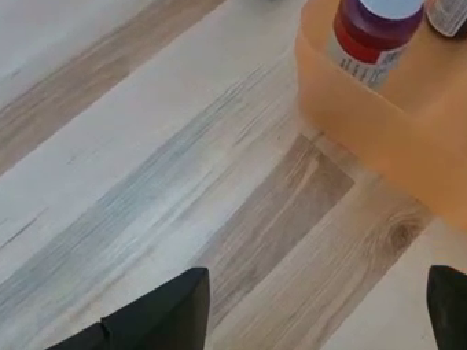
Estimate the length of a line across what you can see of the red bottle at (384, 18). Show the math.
Real size: about 3.3 cm
Edges: (339, 3), (416, 29)
Size in the image = sqrt((416 - 339)^2 + (29 - 3)^2) = 81 px
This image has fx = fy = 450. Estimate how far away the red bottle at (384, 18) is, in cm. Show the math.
Distance from the camera = focal length * real size / size in the image = 450 * 3.3 / 81 = 18.3 cm
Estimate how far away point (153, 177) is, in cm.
23.3
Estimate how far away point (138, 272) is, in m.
0.220
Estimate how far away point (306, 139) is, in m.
0.248
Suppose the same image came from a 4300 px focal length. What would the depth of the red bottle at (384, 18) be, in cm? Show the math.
Distance from the camera = focal length * real size / size in the image = 4300 * 3.3 / 81 = 175.2 cm
